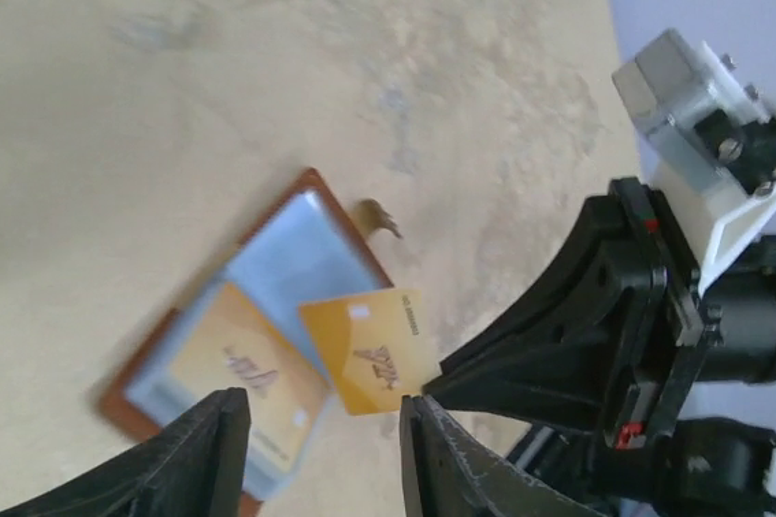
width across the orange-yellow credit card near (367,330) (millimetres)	49
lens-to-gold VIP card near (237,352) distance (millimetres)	275
